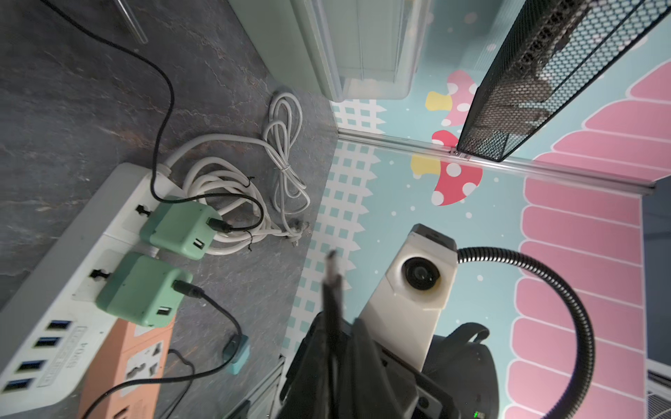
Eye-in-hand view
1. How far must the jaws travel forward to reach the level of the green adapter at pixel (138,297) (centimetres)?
5.6 cm.
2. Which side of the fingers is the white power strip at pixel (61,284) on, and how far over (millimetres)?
177 mm to the left.
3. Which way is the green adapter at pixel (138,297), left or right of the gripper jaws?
Left.
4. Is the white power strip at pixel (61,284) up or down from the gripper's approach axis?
Down.
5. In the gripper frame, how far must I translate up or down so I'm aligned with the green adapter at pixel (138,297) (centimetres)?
4.1 cm down.
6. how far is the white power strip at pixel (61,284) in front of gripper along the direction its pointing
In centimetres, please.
5.0 cm.
